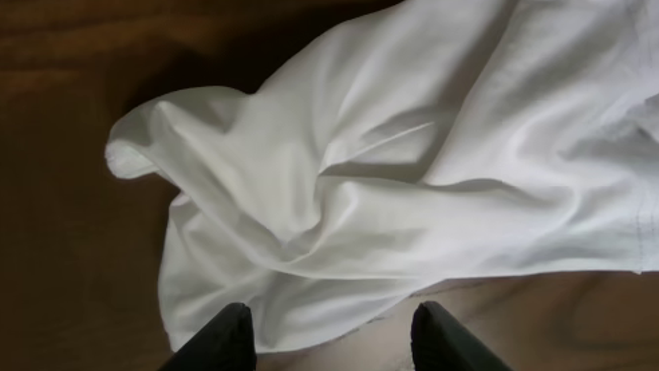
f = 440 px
Tell me which of the spot at pixel column 228, row 145 and the spot at pixel column 656, row 358 is more distant from the lens. -> The spot at pixel column 656, row 358
Pick the nearer of the spot at pixel column 373, row 271 and the spot at pixel column 580, row 85. -> The spot at pixel column 580, row 85
Say how far the spot at pixel column 482, row 122 is from the spot at pixel column 580, row 85. -> Approx. 4.3 centimeters
What's the range from the camera to the spot at pixel column 482, row 122? -> Approx. 19.5 centimeters
